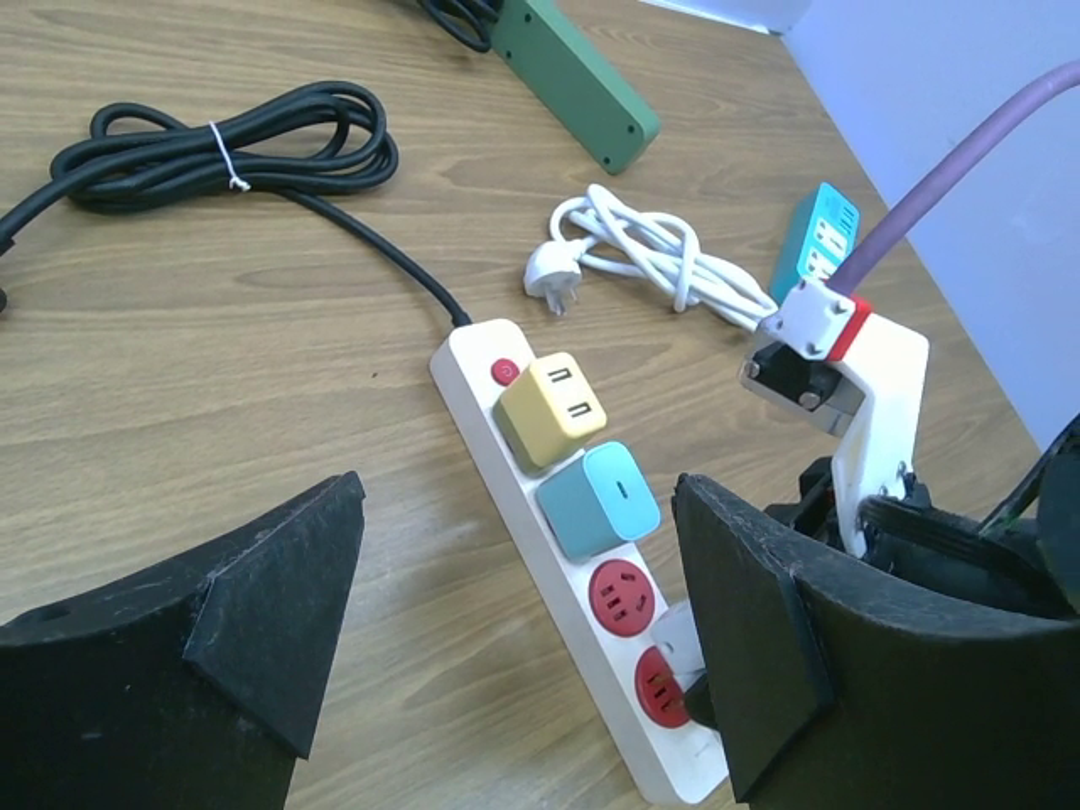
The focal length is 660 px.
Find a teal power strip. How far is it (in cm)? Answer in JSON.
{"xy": [545, 49], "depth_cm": 48.2}
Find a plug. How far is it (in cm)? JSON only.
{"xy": [552, 270], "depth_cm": 38.7}
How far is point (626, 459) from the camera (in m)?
0.290
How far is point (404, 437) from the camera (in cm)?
33.0
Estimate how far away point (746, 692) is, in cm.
10.1
